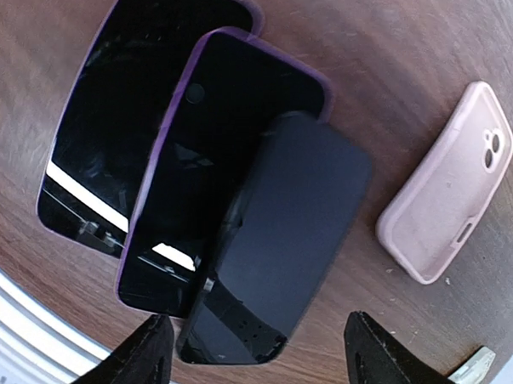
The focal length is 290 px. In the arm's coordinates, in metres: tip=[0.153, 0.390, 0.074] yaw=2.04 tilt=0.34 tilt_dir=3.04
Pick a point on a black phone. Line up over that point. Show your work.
Black phone: pixel (304, 188)
Where the gripper would land: (239, 276)
Offset right in the image ≈ 0.033 m
Offset up in the image ≈ 0.044 m
Image right, in the arm's axes = (cos(yaw), sin(yaw)) = (cos(2.04), sin(2.04)) = (-0.452, 0.892)
Image up, in the arm's axes = (-sin(yaw), cos(yaw)) = (-0.892, -0.452)
Move = offset right · image right + offset up · image up = 0.033 · (-0.452, 0.892) + 0.044 · (-0.892, -0.452) = (-0.054, 0.010) m
Target = tip + move = (0.153, 0.390) + (-0.054, 0.010) = (0.099, 0.400) m
Distance to move = √((-0.054)² + 0.010²) = 0.055 m
Lined up already (within 0.02 m)? 0.055 ≥ 0.02, so no
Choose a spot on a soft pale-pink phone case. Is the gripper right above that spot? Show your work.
Soft pale-pink phone case: pixel (433, 214)
Where the gripper would land: (239, 276)
Offset right in the image ≈ 0.140 m
Offset up in the image ≈ 0.017 m
Image right, in the arm's axes = (cos(yaw), sin(yaw)) = (cos(2.04), sin(2.04)) = (-0.452, 0.892)
Image up, in the arm's axes = (-sin(yaw), cos(yaw)) = (-0.892, -0.452)
Move = offset right · image right + offset up · image up = 0.140 · (-0.452, 0.892) + 0.017 · (-0.892, -0.452) = (-0.078, 0.117) m
Target = tip + move = (0.153, 0.390) + (-0.078, 0.117) = (0.075, 0.507) m
Distance to move = √((-0.078)² + 0.117²) = 0.141 m
Lined up (within 0.02 m)? 0.141 ≥ 0.02, so no
